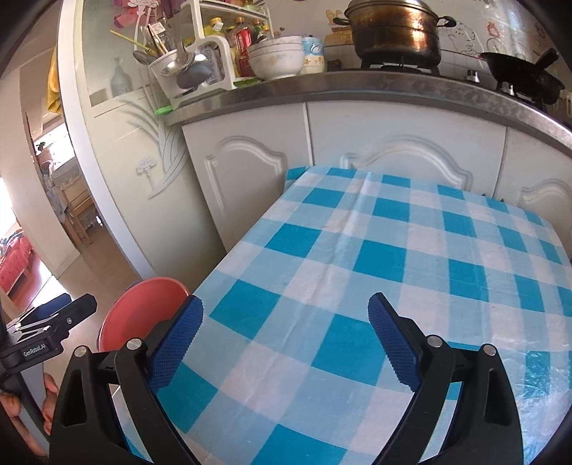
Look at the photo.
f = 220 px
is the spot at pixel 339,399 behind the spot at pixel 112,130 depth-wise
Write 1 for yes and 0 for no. 0
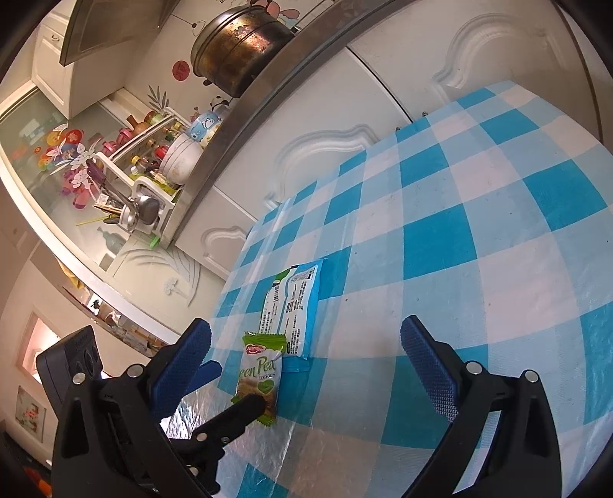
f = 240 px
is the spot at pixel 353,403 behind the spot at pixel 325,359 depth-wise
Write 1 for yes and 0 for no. 0
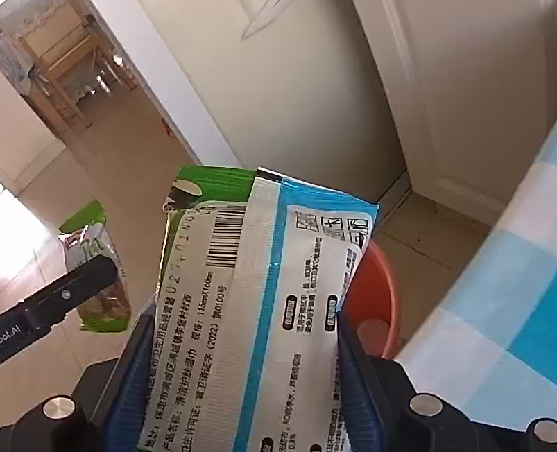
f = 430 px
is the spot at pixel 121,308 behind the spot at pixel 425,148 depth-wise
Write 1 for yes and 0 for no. 0
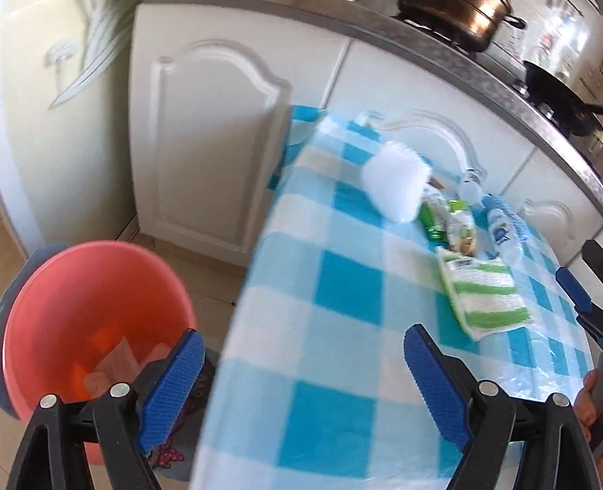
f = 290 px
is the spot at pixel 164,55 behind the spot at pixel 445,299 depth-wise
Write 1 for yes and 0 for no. 1
